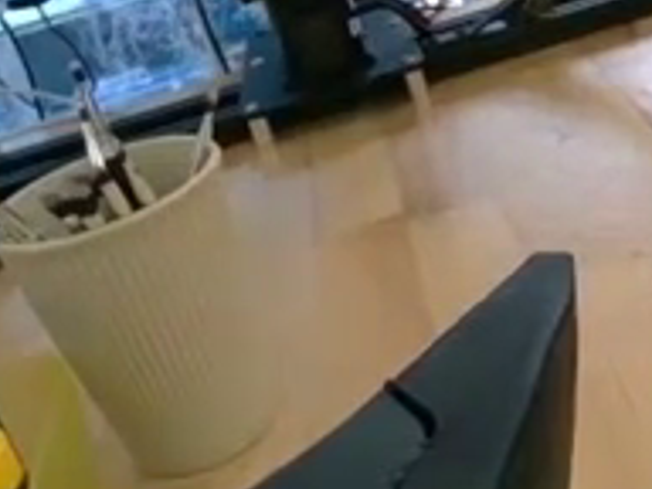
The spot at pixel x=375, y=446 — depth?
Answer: It's roughly 69 mm from the lens.
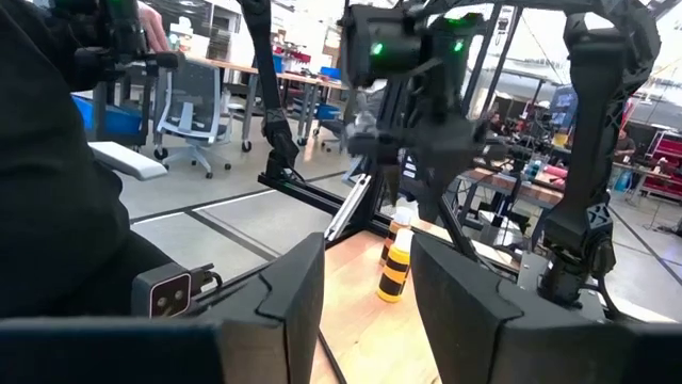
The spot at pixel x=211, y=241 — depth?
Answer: It's roughly 2125 mm from the lens.
